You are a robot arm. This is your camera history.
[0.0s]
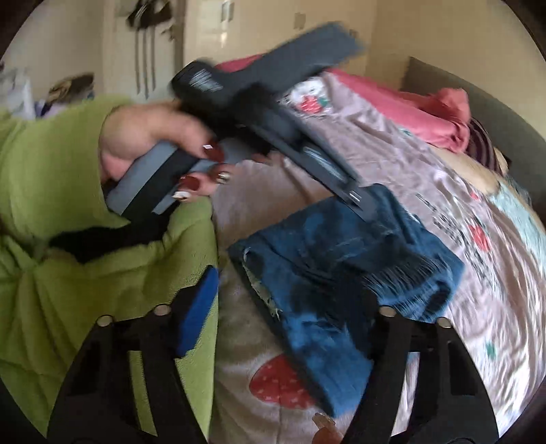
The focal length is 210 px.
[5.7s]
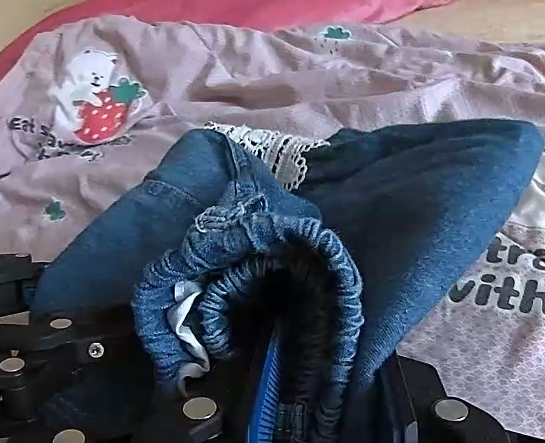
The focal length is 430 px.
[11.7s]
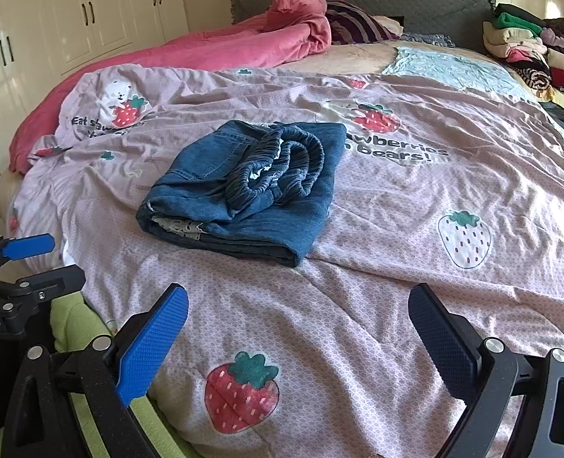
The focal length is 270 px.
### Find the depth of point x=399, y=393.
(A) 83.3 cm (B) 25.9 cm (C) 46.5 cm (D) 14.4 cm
(D) 14.4 cm

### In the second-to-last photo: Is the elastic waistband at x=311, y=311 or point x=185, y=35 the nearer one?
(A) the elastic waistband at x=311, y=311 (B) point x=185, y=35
(A) the elastic waistband at x=311, y=311

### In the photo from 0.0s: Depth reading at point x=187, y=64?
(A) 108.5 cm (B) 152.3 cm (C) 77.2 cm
(B) 152.3 cm

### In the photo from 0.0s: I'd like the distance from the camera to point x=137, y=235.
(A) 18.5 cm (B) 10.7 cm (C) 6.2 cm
(A) 18.5 cm

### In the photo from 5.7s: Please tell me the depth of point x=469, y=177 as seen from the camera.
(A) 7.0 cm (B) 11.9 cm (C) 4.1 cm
(B) 11.9 cm

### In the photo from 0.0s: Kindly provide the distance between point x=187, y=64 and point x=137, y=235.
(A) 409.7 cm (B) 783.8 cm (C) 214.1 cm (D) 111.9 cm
(C) 214.1 cm

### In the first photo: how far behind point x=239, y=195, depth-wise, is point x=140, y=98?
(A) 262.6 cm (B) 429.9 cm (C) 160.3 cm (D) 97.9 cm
(C) 160.3 cm

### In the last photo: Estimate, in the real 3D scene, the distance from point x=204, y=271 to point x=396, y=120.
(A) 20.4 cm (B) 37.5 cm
(B) 37.5 cm

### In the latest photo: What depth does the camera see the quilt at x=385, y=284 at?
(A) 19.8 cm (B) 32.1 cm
(A) 19.8 cm

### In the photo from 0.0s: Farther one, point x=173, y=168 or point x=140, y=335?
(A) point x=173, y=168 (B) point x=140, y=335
(A) point x=173, y=168

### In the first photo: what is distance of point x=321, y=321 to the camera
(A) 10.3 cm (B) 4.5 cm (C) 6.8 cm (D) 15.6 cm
(D) 15.6 cm

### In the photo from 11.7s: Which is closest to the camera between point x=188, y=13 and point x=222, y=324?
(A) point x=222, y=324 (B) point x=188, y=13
(A) point x=222, y=324

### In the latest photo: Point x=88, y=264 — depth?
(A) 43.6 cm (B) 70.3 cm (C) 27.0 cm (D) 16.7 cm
(C) 27.0 cm

